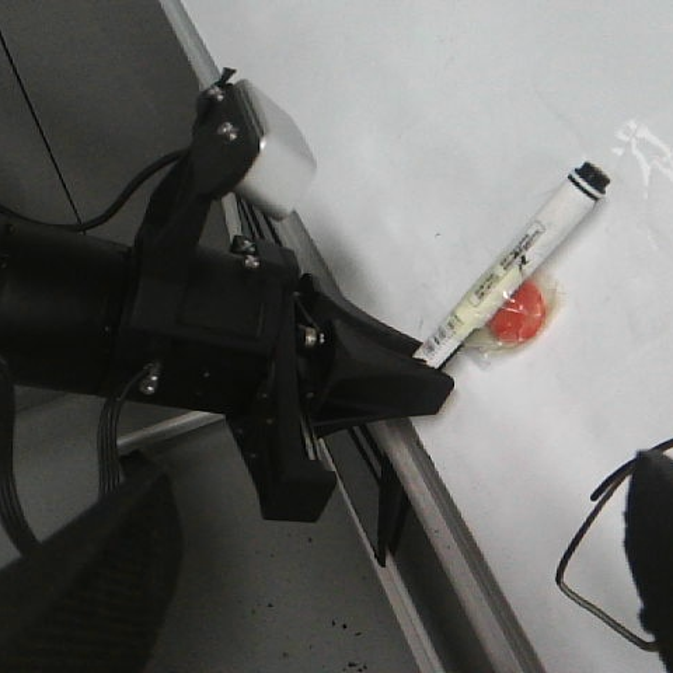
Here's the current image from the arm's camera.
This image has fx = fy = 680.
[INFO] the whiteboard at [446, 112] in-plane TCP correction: right by 2.3cm, up by 4.8cm
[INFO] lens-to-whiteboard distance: 33.8cm
